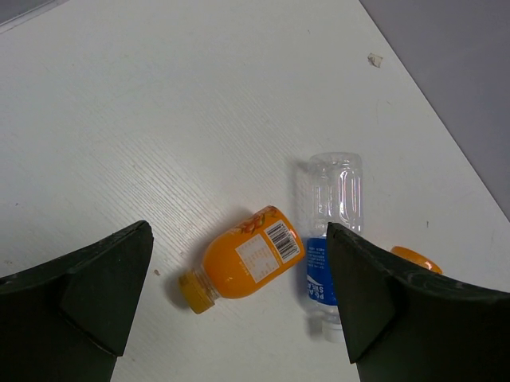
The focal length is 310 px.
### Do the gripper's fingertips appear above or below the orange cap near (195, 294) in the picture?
above

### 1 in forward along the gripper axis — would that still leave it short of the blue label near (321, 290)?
yes

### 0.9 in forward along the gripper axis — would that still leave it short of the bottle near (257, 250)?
yes

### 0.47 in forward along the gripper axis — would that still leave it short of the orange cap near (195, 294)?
yes

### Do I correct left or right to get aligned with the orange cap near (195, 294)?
left

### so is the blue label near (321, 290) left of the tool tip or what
no

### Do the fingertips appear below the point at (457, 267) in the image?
no

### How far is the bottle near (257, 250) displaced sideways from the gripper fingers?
right: 1.3 cm

